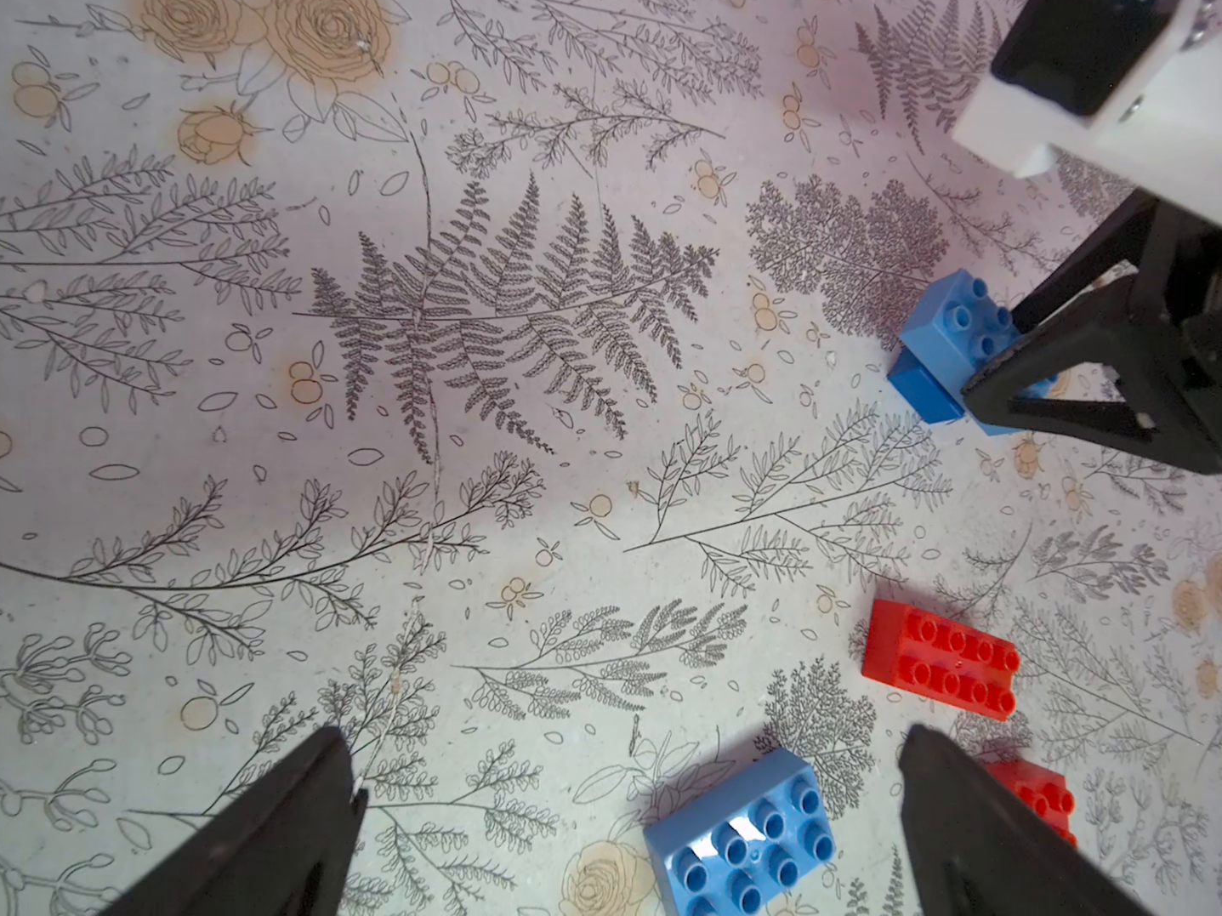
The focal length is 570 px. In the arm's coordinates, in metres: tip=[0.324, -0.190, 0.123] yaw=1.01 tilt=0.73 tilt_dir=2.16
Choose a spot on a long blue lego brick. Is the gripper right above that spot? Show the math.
Long blue lego brick: at (959, 322)
Going straight down, the gripper lands at: (524, 639)
Offset right in the image ≈ 0.162 m
Offset up in the image ≈ 0.112 m
Image right, in the arm's axes = (cos(yaw), sin(yaw)) = (cos(1.01), sin(1.01)) = (0.532, 0.847)
Image up, in the arm's axes = (-sin(yaw), cos(yaw)) = (-0.847, 0.532)
Move = offset right × image right + offset up × image up = 0.162 × (0.532, 0.847) + 0.112 × (-0.847, 0.532) = (-0.009, 0.197) m
Goal = tip + move = (0.324, -0.190) + (-0.009, 0.197) = (0.315, 0.007) m
Distance to move = √((-0.009)² + 0.197²) = 0.197 m
Lined up (within 0.02 m)? 0.197 ≥ 0.02, so no
